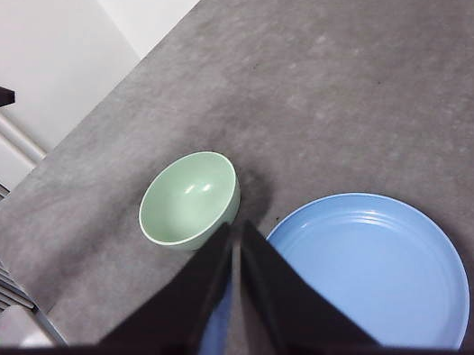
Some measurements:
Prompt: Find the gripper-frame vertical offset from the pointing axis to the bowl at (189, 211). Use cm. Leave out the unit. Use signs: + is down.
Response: 21.8

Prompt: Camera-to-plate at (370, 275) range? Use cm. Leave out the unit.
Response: 39.5

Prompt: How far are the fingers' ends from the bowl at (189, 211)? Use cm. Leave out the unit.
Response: 43.2

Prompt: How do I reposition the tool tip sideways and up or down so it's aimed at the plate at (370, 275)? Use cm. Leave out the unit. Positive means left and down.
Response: (-13.2, 19.5)

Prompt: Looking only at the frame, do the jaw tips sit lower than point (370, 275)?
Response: no

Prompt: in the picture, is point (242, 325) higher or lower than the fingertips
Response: lower

